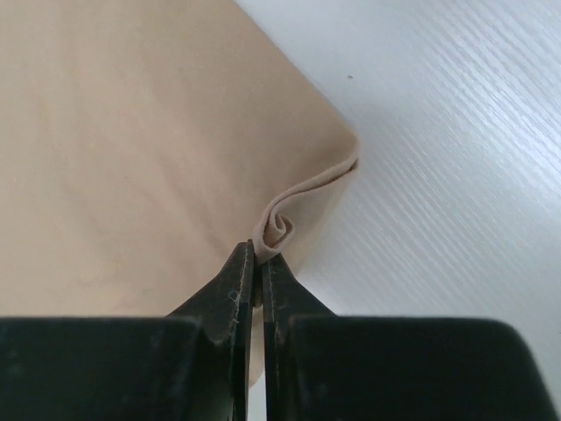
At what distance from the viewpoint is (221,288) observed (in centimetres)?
9.8

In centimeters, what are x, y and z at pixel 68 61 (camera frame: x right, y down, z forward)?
(-12.3, -8.6, 21.7)

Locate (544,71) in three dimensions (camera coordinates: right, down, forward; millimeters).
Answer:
(105, -55, 156)

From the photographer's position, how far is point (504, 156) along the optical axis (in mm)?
167

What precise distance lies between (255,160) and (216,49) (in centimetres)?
5.8

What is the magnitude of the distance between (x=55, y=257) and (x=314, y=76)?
20.9 centimetres

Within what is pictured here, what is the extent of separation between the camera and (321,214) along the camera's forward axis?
0.19 metres

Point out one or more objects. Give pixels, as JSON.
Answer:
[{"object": "cloth curls", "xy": [276, 231]}]

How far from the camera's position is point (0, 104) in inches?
9.42

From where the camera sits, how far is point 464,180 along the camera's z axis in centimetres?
17.4

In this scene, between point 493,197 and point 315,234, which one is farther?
point 315,234

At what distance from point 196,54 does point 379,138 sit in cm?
10.0

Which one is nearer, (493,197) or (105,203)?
(493,197)

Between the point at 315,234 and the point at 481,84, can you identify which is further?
the point at 315,234

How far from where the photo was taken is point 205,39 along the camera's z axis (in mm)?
191

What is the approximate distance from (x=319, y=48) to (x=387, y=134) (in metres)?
0.05

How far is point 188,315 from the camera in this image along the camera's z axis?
0.265 ft

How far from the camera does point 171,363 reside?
3.2 cm
